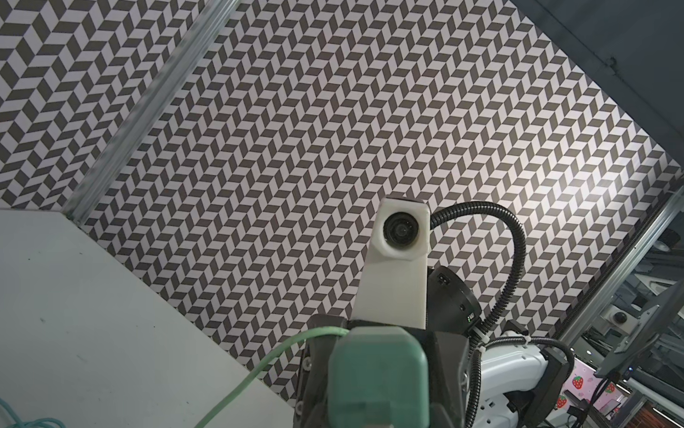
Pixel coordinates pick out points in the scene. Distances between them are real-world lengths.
The Euclidean distance from the spot at pixel (129, 11) to the spot at pixel (537, 142) measures 829 millimeters.
The Euclidean distance from the spot at pixel (465, 35) to the spot at pixel (609, 117) measures 366 millimeters.
The Euclidean distance from the spot at pixel (314, 238) to the spot at pixel (266, 426) measures 360 millimeters.
